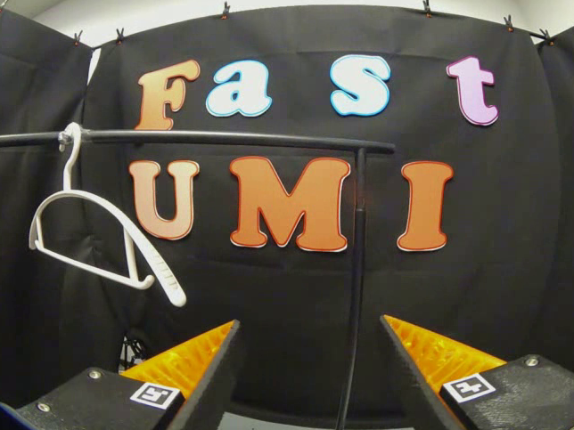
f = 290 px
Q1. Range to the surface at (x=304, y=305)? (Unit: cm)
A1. 97.0

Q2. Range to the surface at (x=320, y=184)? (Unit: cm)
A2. 87.5

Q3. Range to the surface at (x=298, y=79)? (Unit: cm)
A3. 85.4

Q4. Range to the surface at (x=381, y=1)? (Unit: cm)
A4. 75.3

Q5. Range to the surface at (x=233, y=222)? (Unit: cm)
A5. 96.7

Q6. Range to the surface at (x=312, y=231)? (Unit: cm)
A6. 90.6

